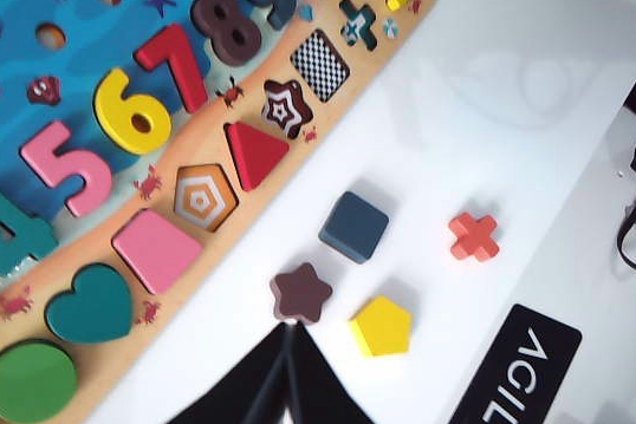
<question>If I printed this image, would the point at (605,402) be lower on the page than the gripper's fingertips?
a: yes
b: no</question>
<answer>a: yes</answer>
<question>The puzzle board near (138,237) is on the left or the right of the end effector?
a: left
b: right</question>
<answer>a: left</answer>
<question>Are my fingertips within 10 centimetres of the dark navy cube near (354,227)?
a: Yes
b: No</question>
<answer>b: No</answer>
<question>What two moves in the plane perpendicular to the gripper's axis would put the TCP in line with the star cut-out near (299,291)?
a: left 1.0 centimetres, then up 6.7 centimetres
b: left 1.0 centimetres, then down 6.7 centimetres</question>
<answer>b: left 1.0 centimetres, then down 6.7 centimetres</answer>
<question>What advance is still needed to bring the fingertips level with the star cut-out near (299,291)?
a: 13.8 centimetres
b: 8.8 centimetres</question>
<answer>a: 13.8 centimetres</answer>
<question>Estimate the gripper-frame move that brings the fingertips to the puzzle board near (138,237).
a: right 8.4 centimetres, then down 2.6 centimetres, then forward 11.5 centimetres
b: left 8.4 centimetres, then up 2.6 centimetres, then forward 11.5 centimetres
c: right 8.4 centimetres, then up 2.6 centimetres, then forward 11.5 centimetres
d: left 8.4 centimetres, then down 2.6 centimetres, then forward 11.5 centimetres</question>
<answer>d: left 8.4 centimetres, then down 2.6 centimetres, then forward 11.5 centimetres</answer>
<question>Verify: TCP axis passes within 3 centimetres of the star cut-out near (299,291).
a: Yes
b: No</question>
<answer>b: No</answer>
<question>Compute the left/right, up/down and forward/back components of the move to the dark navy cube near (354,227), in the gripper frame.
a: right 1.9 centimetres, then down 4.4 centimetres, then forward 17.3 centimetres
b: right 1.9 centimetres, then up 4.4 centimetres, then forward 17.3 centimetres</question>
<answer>a: right 1.9 centimetres, then down 4.4 centimetres, then forward 17.3 centimetres</answer>
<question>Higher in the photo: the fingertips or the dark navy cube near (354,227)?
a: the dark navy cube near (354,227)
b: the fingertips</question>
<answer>a: the dark navy cube near (354,227)</answer>
